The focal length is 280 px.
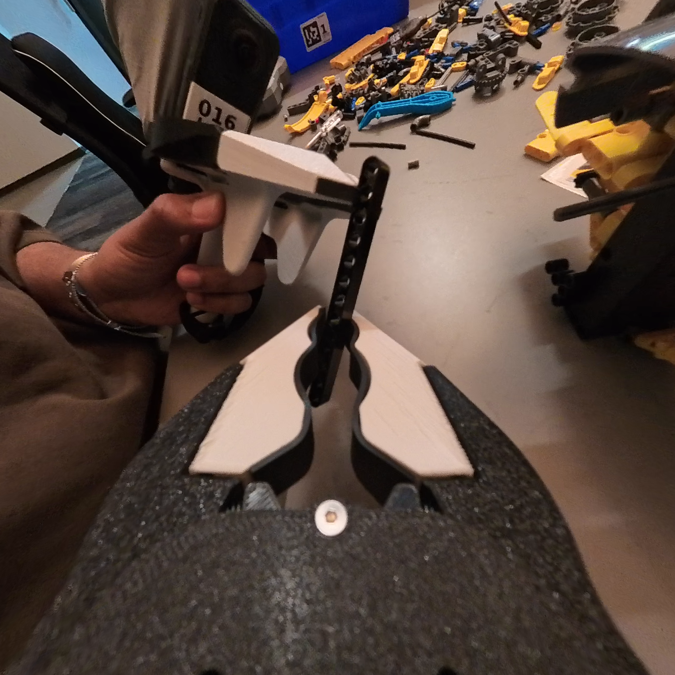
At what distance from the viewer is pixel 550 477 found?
13.0cm

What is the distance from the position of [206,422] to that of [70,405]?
0.162 m

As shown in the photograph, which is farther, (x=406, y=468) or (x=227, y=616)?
(x=406, y=468)

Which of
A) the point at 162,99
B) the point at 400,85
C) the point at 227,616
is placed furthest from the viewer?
the point at 400,85

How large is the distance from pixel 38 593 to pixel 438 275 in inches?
11.00

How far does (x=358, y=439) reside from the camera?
0.072 m

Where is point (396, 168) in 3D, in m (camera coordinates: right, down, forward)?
(0.055, -0.159, 0.267)

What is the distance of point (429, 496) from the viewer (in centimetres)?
6.1

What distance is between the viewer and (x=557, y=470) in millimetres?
131

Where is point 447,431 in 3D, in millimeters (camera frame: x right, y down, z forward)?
(28, 24, 73)

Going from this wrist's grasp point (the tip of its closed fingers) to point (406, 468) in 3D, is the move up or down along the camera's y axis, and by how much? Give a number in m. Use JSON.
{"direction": "down", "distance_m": 0.044}

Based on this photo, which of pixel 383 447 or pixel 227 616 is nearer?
pixel 227 616

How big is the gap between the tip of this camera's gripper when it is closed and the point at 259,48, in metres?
0.173

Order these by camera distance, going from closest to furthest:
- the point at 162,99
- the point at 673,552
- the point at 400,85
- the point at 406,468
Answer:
the point at 406,468 → the point at 673,552 → the point at 162,99 → the point at 400,85

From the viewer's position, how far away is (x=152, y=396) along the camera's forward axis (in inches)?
8.85

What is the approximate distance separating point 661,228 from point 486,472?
0.355 feet

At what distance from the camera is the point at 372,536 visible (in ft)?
0.162

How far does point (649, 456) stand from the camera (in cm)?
12.3

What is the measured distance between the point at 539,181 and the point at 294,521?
0.269 meters

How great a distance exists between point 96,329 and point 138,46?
189mm

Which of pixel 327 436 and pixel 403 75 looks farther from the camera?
pixel 403 75

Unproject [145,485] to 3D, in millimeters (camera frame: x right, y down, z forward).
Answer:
(-41, 32, 61)

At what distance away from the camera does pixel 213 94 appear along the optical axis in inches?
7.05

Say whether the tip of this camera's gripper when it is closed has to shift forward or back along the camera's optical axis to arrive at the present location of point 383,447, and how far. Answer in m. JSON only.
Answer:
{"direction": "back", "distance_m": 0.084}

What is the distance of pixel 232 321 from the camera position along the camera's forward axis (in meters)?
0.208

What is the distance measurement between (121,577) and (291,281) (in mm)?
133

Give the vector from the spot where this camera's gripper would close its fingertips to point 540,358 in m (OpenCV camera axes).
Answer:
(0.111, 0.026, 0.002)
